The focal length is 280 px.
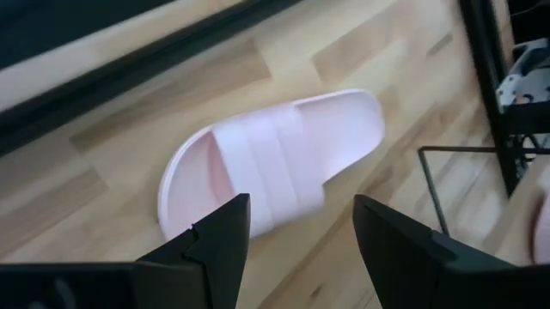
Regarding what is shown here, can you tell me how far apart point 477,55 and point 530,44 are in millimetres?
216

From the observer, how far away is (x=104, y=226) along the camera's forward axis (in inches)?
8.06

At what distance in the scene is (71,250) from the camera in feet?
0.639

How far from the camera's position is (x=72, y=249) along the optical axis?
0.640 ft

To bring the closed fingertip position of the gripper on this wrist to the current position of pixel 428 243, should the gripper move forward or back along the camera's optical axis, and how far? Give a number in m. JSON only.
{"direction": "back", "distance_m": 0.043}

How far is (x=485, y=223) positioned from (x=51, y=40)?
2.324 feet

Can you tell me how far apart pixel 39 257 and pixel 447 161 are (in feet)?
1.739

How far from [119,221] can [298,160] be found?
0.146 meters

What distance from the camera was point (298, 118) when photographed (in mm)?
230

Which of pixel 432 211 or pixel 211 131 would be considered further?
pixel 432 211

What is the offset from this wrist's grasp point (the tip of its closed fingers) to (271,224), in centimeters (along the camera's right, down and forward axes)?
(-1.5, 3.5, 11.4)

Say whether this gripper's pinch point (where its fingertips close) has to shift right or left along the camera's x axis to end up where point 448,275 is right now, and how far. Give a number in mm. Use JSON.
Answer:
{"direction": "right", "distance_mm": 25}

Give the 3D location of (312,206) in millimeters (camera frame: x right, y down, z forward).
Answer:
(29, 41, 233)

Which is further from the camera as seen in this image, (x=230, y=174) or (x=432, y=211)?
(x=432, y=211)

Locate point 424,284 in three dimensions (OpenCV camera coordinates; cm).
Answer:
(3.4, 2.9, 6.3)

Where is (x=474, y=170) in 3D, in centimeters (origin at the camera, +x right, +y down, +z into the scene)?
(37.1, 2.5, 51.8)

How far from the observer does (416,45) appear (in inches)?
15.91

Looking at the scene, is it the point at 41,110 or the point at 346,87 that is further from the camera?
the point at 346,87

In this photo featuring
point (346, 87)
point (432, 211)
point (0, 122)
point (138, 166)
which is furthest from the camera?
point (432, 211)

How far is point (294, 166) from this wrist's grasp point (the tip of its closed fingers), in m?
0.118

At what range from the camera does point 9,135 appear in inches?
6.71

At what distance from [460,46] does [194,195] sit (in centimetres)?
50.8

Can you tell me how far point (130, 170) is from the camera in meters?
0.212

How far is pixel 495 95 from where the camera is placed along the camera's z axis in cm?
51.1

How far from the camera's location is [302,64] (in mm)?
297

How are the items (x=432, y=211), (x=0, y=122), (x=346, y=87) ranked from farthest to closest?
1. (x=432, y=211)
2. (x=346, y=87)
3. (x=0, y=122)

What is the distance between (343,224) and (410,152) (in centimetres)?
16.1
